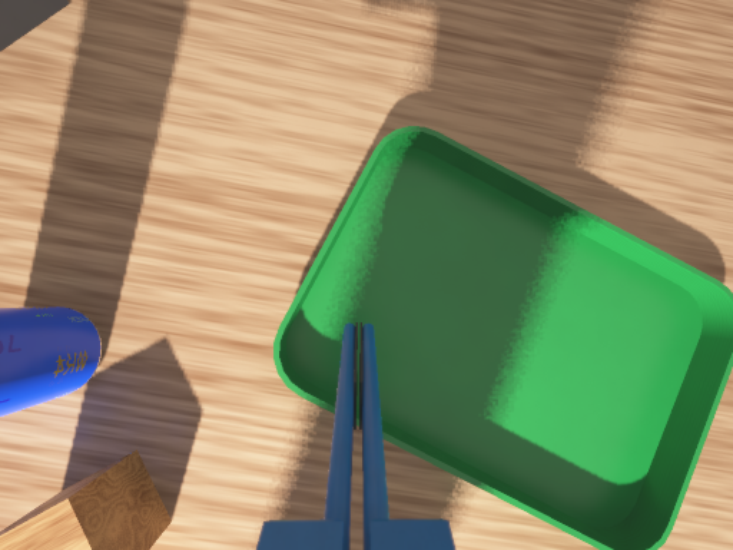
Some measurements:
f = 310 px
### delta depth the point at [185, 365] vs the cube at [95, 513]?
A) 2.8cm
B) 11.5cm
C) 7.2cm
D) 4.5cm
D)

### Along the viewing direction, how far away is the tray at [517, 340]?
A) 35.7cm
B) 20.6cm
B)

### Find the depth of the point at [225, 305].
A) 34.3cm
B) 20.0cm
B)

### please estimate depth for the point at [632, 202]
A) 22.3cm
B) 11.9cm
A)

### Estimate the camera's range to the point at [334, 216].
A) 11.0cm
B) 20.9cm
B)

### camera to the point at [142, 357] distance pls
A) 11.7cm
B) 7.0cm
C) 19.4cm
D) 32.4cm
C)

